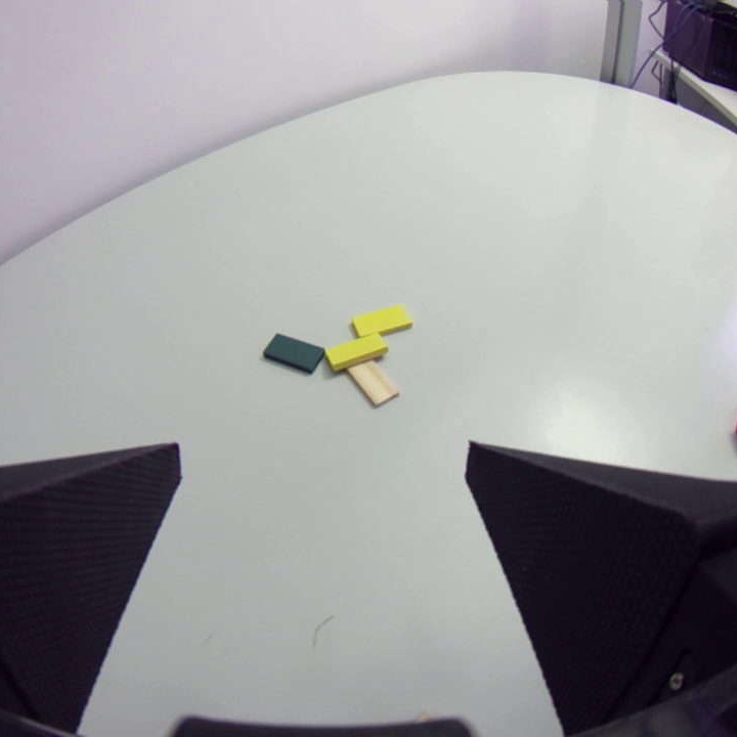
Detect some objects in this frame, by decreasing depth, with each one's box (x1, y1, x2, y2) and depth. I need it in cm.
1. yellow block: [352, 305, 413, 337], 35.1 cm
2. dark green block: [263, 334, 324, 374], 33.9 cm
3. yellow block: [326, 334, 388, 372], 33.0 cm
4. light wooden block: [347, 360, 399, 406], 31.3 cm

